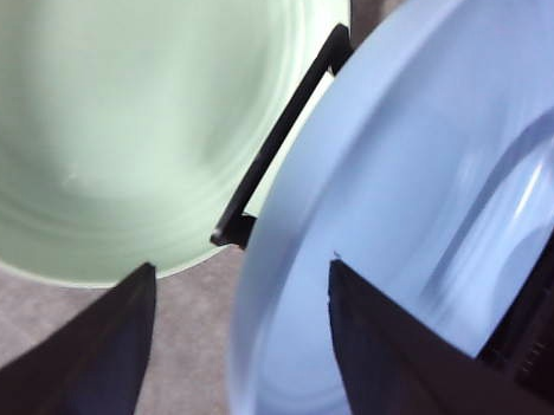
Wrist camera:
Which side would I find the blue plate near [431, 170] on relative to my fingers, left or right? right
Please estimate how far the blue plate lies ahead of the gripper tips along its pointing axis. No need to be exact. 8 centimeters
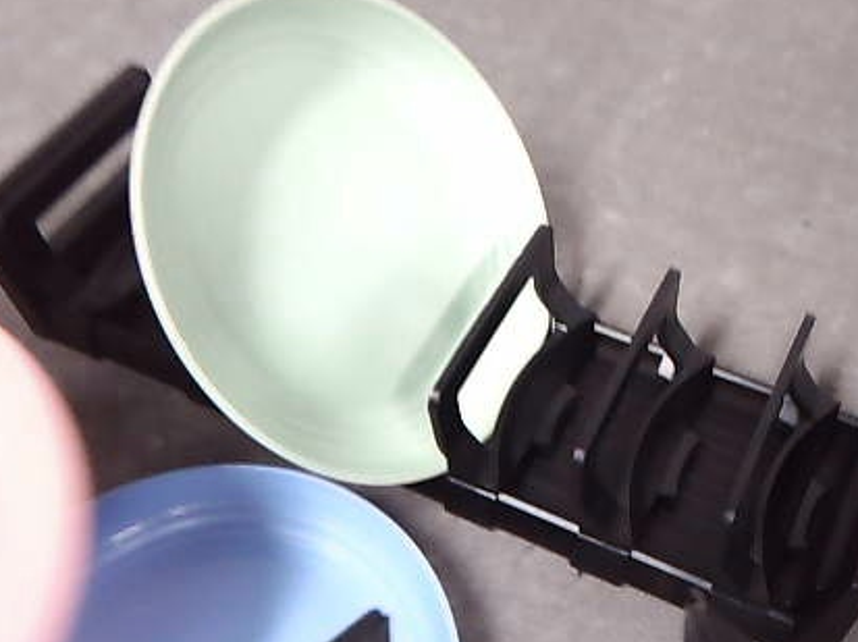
Which side would I find the pale green plate near [335, 194] on relative to my fingers, left or right? left
Please estimate how far the dish rack near [686, 480] lies ahead of the gripper tips along its pointing axis. No need to be exact. 27 centimeters
